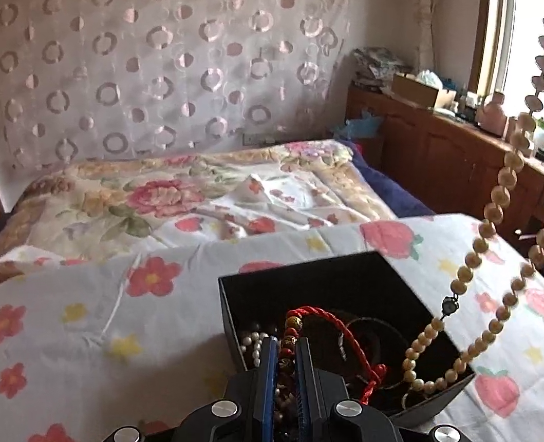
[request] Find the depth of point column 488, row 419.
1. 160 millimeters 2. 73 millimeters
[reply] 1
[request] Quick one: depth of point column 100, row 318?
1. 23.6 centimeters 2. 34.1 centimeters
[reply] 1
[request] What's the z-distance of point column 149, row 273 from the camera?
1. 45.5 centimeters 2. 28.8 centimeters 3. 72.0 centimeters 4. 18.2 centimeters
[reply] 2
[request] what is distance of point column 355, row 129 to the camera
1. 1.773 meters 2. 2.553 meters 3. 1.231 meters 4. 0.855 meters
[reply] 1
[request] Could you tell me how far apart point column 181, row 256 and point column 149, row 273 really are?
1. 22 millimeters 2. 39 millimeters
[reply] 2
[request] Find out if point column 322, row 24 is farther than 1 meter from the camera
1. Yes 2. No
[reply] 1
